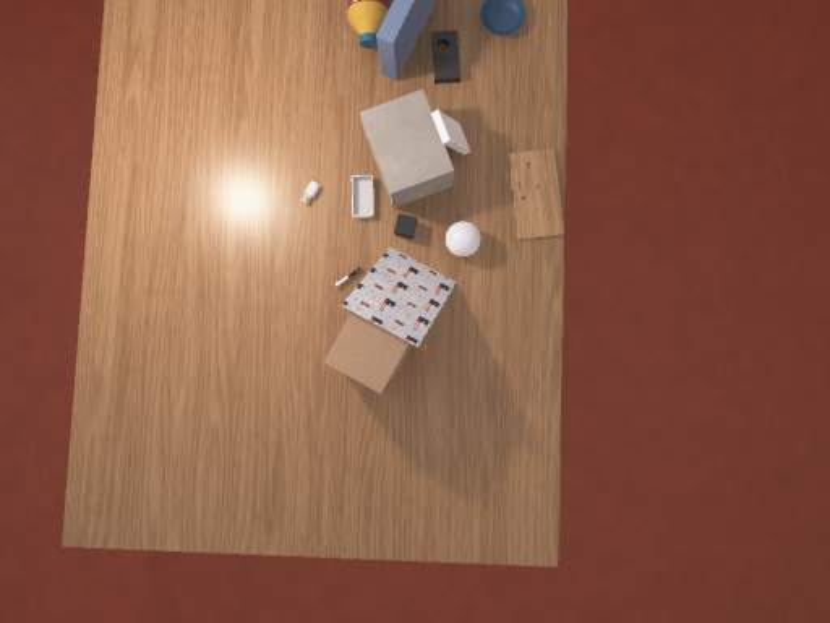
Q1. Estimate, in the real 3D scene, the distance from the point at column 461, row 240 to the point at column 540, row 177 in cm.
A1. 18.3

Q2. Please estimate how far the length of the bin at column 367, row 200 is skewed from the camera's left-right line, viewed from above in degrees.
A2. 88

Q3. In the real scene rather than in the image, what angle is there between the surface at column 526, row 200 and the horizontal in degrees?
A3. 0

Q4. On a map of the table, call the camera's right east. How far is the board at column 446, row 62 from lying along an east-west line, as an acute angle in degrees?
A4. 87

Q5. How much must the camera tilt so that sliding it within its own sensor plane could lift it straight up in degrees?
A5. 85

